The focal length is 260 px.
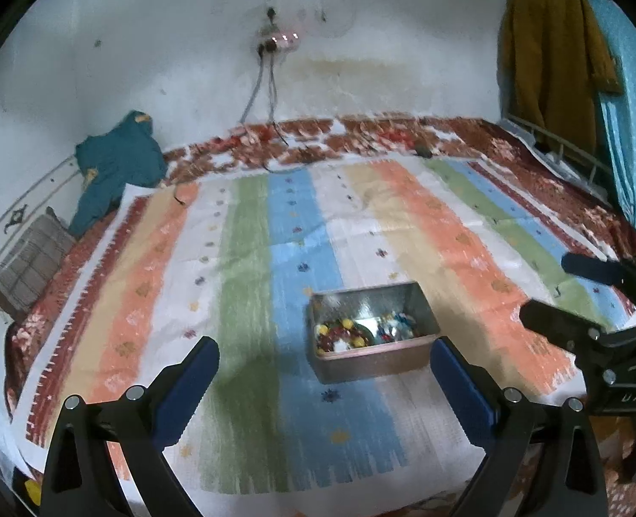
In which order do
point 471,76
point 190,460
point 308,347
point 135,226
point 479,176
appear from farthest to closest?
1. point 471,76
2. point 479,176
3. point 135,226
4. point 308,347
5. point 190,460

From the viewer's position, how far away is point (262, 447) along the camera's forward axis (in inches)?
8.58

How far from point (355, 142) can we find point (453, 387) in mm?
944

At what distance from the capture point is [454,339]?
30.7cm

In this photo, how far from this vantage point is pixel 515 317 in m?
0.319

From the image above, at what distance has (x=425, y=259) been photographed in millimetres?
436

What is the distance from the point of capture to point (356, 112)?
3.284 feet

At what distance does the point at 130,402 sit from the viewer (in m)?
0.057

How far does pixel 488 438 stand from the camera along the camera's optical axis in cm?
5.1

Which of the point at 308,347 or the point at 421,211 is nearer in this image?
the point at 308,347

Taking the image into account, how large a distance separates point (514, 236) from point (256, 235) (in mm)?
577

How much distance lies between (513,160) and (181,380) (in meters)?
1.262

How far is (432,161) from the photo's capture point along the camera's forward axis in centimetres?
79.8

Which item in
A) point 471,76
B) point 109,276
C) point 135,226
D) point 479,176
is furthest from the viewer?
point 471,76

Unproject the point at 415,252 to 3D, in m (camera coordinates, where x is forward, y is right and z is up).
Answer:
(0.452, 0.177, 0.012)

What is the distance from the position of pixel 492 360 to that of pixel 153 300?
1.760 feet

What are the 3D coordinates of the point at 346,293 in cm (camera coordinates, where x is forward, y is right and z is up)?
(31.9, 3.5, -4.2)

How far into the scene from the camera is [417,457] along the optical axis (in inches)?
7.46

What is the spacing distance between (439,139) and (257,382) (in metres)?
1.046

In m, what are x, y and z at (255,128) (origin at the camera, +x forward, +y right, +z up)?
(0.970, -0.259, 0.541)

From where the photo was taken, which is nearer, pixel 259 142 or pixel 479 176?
pixel 479 176

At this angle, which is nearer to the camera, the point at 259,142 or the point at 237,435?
the point at 237,435
